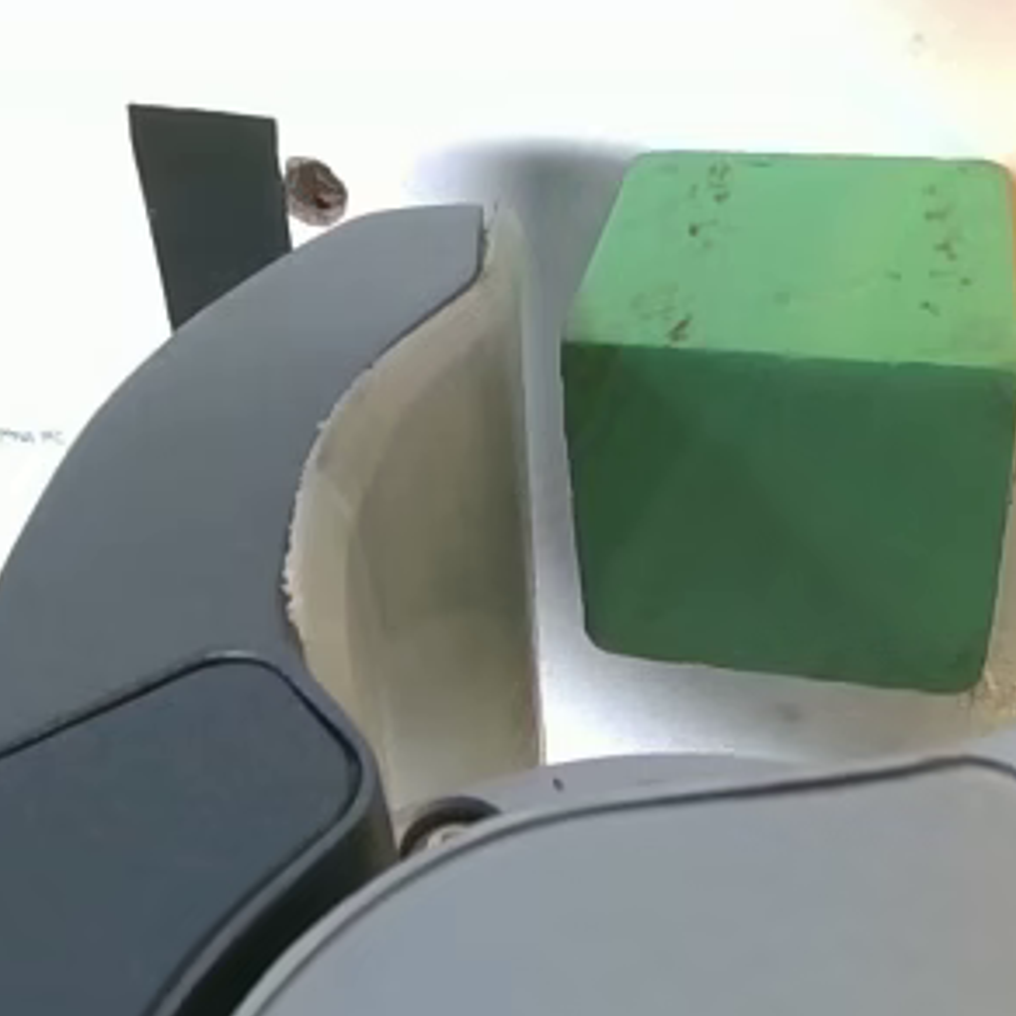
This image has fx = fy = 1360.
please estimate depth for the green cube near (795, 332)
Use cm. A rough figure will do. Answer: 12 cm
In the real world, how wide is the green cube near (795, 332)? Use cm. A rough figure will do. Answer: 4 cm
